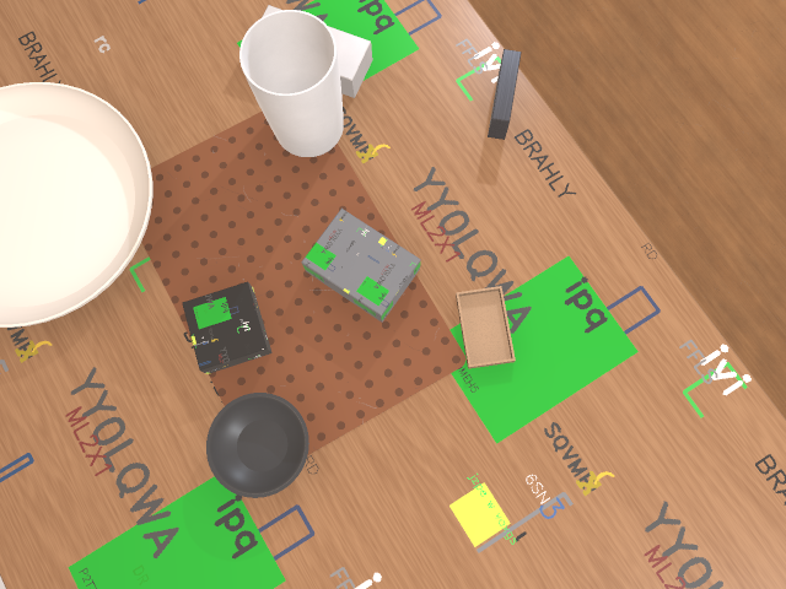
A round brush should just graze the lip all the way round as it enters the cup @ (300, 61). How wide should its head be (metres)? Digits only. 0.07
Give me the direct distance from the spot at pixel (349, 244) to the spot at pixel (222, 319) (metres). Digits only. 0.13
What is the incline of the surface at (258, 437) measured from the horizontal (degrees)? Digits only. 0
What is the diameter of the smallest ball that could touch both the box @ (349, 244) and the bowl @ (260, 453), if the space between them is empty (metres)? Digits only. 0.10
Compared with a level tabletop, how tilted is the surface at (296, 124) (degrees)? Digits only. 87
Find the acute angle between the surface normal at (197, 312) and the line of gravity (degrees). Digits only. 0
